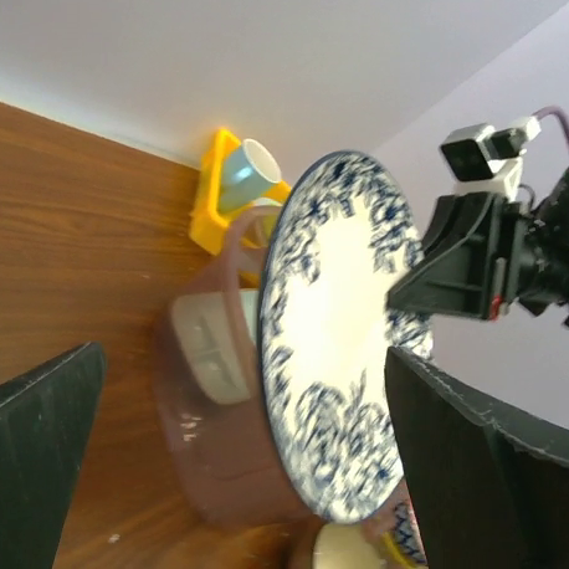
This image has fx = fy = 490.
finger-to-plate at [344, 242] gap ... 7.0 inches
